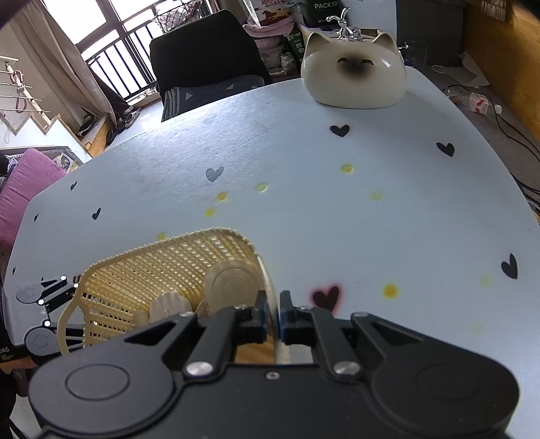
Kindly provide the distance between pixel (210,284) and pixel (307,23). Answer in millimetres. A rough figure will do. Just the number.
1614

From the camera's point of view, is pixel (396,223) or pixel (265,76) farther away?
pixel (265,76)

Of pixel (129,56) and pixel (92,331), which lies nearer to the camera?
pixel (92,331)

